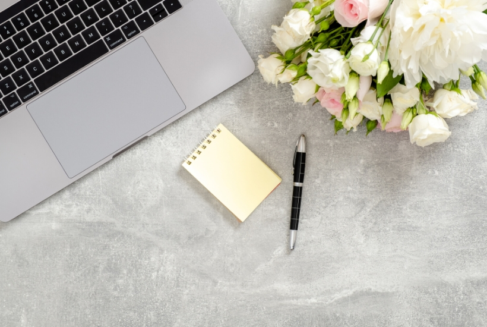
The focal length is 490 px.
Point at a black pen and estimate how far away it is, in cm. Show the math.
Position in the image: (297, 187)
Edges: (291, 249), (301, 135)
Size in pixels = √((301 − 291)² + (249 − 135)²) = 114 px
True size ≈ 13.8 cm
Depth = focal length × true size ÷ size in pixels = 490 × 13.8 ÷ 114 = 59.3 cm
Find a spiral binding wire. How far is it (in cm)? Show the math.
Position in the image: (202, 145)
Edges: (186, 163), (218, 128)
Size in pixels = √((218 − 186)² + (163 − 128)²) = 47 px
True size ≈ 5.7 cm
Depth = focal length × true size ÷ size in pixels = 490 × 5.7 ÷ 47 = 59.4 cm
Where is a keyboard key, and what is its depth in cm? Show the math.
Position in the image: (71, 65)
Edges: (37, 86), (104, 45)
Size in pixels = √((104 − 37)² + (86 − 45)²) = 79 px
True size ≈ 8.8 cm
Depth = focal length × true size ÷ size in pixels = 490 × 8.8 ÷ 79 = 54.6 cm
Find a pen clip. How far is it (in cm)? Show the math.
Position in the image: (294, 153)
Edges: (292, 174), (300, 136)
Size in pixels = √((300 − 292)² + (174 − 136)²) = 39 px
True size ≈ 4.7 cm
Depth = focal length × true size ÷ size in pixels = 490 × 4.7 ÷ 39 = 59.1 cm
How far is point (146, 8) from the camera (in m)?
0.54
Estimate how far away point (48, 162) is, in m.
0.56
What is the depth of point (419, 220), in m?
0.59
